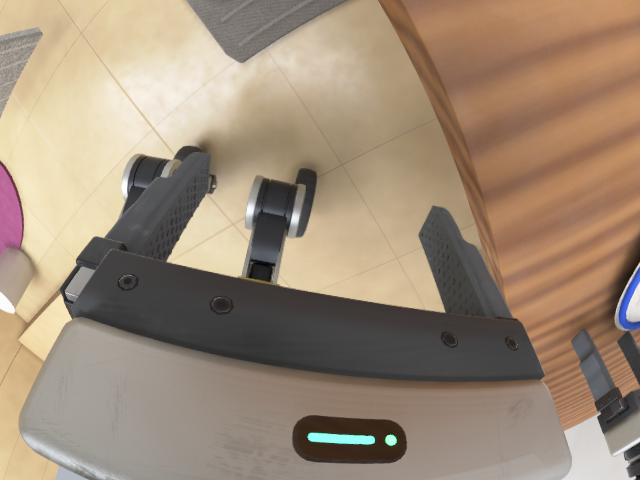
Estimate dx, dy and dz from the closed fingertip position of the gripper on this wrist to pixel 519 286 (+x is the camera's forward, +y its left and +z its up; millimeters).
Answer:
(60, -155, -58)

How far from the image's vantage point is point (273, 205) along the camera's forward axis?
1.682 ft

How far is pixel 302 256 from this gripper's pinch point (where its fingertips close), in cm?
106.5

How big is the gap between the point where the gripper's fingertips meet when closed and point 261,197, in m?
0.38

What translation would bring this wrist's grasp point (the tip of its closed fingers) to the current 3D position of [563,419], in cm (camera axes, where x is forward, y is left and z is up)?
(33.9, -56.2, -43.7)

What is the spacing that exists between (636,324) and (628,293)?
10.5cm

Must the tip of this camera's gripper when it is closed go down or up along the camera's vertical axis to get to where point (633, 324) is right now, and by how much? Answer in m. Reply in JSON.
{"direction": "down", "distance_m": 0.120}

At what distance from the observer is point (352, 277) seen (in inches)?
50.17

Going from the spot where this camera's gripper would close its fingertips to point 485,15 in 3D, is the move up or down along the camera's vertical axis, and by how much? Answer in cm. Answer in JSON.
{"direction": "up", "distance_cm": 8.2}

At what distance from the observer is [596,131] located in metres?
0.13

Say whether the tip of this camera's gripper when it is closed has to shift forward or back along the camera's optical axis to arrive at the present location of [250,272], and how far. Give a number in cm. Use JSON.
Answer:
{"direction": "forward", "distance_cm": 35.0}

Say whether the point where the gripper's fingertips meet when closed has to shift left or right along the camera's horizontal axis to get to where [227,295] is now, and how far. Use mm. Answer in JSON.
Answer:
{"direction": "left", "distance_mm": 20}

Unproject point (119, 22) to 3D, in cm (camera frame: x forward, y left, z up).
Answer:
(66.6, 61.5, 66.8)

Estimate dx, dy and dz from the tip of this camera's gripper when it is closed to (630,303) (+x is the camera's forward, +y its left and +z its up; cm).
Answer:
(5.9, -32.3, -8.8)

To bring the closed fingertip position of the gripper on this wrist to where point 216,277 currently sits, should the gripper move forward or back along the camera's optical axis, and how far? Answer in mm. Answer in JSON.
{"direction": "back", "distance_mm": 87}

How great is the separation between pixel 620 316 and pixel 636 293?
32 mm

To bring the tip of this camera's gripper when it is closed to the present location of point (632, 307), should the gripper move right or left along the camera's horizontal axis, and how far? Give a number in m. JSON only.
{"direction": "right", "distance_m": 0.337}

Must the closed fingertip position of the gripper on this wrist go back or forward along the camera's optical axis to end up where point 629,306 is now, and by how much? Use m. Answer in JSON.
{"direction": "forward", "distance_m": 0.062}

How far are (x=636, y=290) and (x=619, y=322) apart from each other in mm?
46

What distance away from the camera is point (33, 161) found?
0.93 metres
